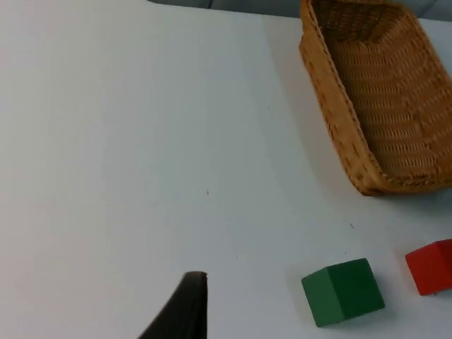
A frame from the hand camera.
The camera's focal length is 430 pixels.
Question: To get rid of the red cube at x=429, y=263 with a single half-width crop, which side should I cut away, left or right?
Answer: Right.

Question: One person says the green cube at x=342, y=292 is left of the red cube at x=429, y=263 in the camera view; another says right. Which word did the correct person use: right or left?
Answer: Left.

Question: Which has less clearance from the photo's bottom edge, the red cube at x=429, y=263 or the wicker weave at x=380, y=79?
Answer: The red cube.

